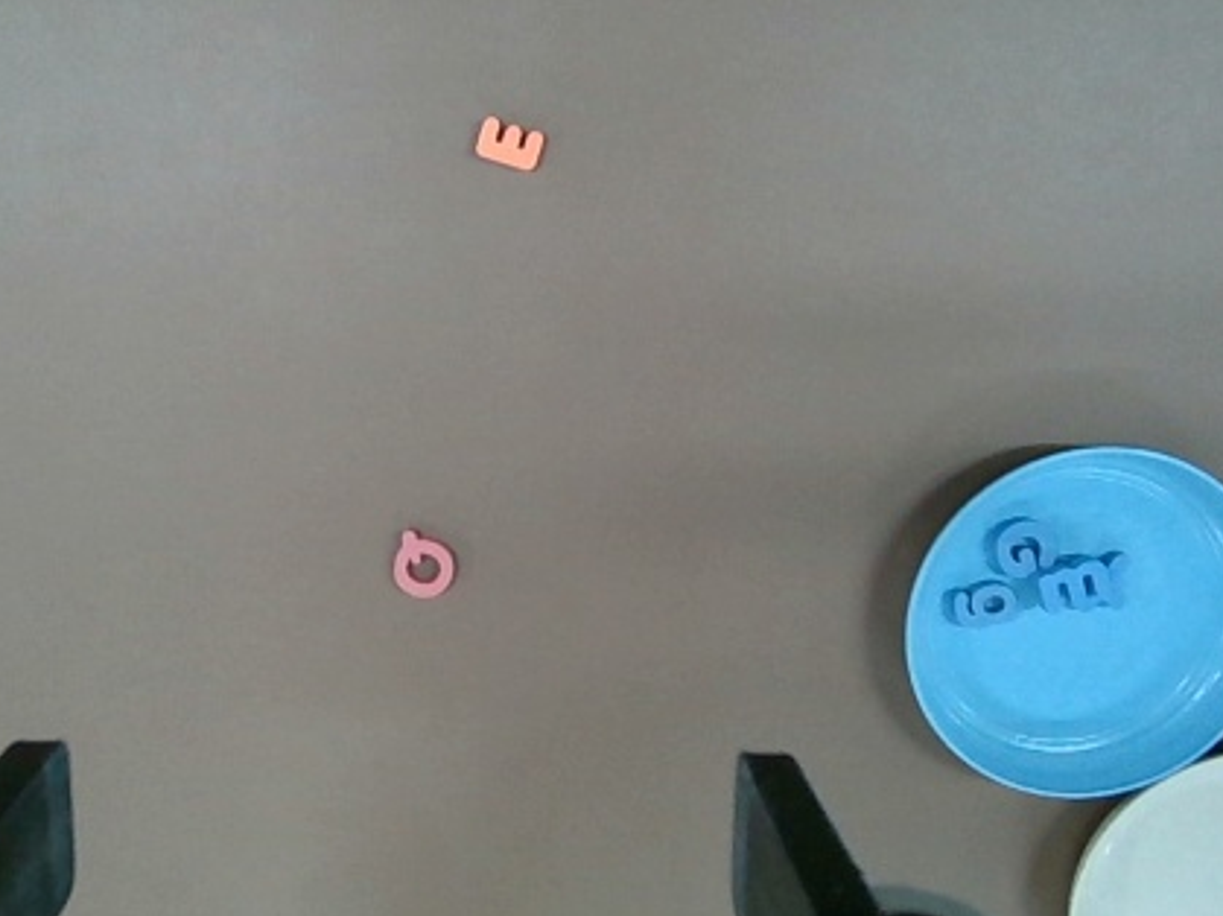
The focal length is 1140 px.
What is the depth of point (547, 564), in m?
0.624
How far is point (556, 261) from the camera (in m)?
0.596
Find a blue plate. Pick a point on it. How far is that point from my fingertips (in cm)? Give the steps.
Where the fingertips would meet: pixel (405, 807), depth ≈ 16.4 cm
Blue plate: pixel (1093, 608), depth ≈ 61.3 cm
Ahead = object depth - fingertip depth = 61.3 - 16.4 = 44.9 cm
Right of the fingertips ≈ 34.7 cm
Down from the fingertips ≈ 6.2 cm
Straight-line distance = √(ahead² + right² + down²) = √(44.9² + 34.7² + 6.2²) = 57.1 cm
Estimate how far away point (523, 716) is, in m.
0.640
